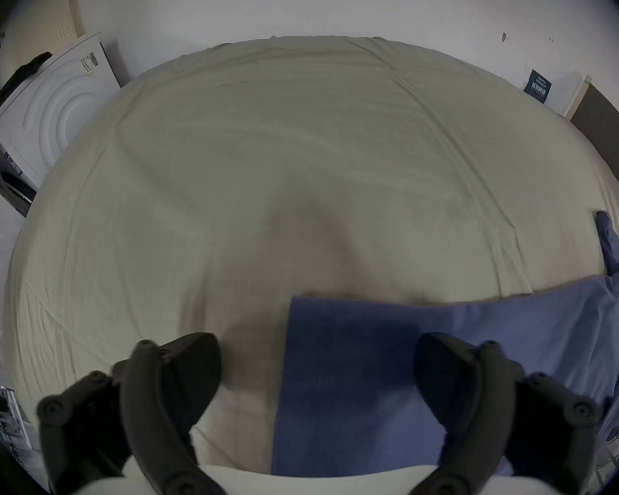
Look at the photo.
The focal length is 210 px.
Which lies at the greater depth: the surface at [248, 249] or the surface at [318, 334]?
the surface at [248, 249]
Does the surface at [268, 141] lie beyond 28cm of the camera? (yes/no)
no
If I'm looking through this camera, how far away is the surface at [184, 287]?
12.3cm
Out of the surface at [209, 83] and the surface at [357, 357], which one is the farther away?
the surface at [209, 83]
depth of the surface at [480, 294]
11.0cm
